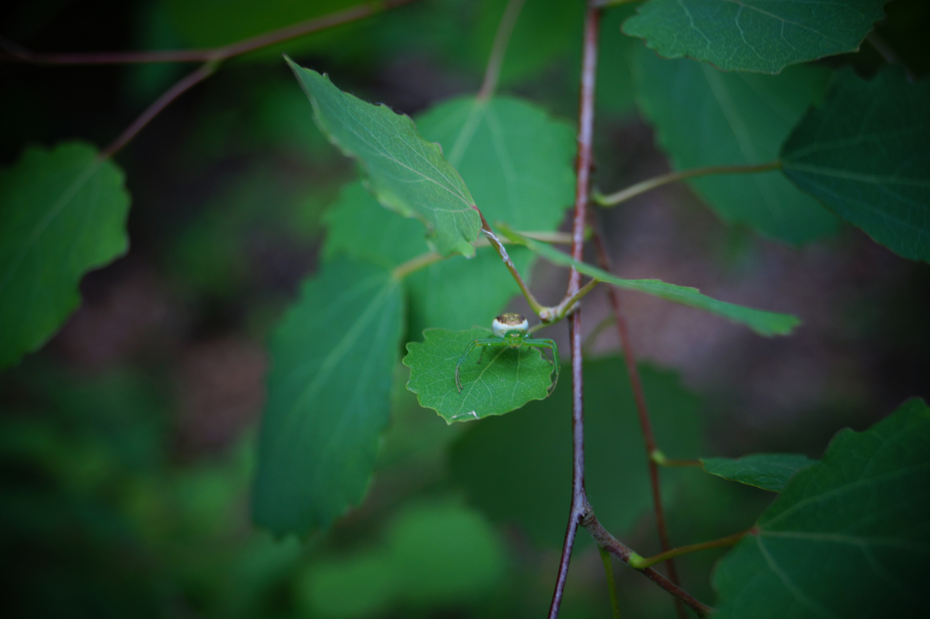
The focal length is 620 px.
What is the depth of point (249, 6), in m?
0.162
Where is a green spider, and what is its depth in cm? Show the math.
Position in the image: (512, 339)
Opposite edges: (469, 343), (554, 342)
Size in the image = √((554 − 469)² + (343 − 342)²) = 85 px
True size ≈ 1.2 cm
Depth = focal length × true size / size in the image = 620 × 1.2 / 85 = 8.8 cm
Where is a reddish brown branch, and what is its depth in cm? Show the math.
Position in the image: (641, 412)
Opposite edges: (596, 226), (683, 616)
Size in the image = √((683 − 596)² + (616 − 226)²) = 400 px
True size ≈ 7.7 cm
Depth = focal length × true size / size in the image = 620 × 7.7 / 400 = 11.9 cm
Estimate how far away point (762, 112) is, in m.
0.146
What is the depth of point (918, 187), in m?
0.097
